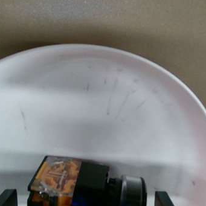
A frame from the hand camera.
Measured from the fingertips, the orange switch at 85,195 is 4 cm away.
